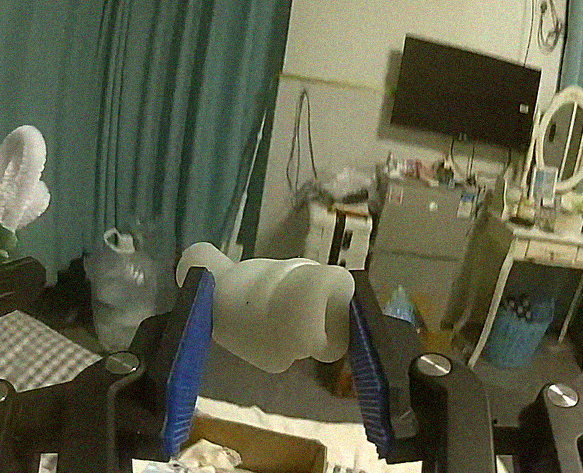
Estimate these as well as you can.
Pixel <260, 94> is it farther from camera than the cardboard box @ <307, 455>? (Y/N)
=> Y
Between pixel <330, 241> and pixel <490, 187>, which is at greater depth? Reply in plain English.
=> Between pixel <330, 241> and pixel <490, 187>, the more distant from the lens is pixel <490, 187>.
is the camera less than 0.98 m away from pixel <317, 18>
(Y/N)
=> N
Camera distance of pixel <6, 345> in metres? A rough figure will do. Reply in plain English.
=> Measured from the camera, pixel <6, 345> is 0.6 m away.
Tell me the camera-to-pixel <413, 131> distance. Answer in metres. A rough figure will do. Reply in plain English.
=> In camera coordinates, pixel <413, 131> has a depth of 2.0 m.
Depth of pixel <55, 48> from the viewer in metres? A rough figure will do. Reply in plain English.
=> Pixel <55, 48> has a depth from the camera of 1.5 m.
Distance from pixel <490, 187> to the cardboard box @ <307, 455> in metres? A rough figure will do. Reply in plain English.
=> The distance separating the cardboard box @ <307, 455> and pixel <490, 187> is roughly 1.9 m.
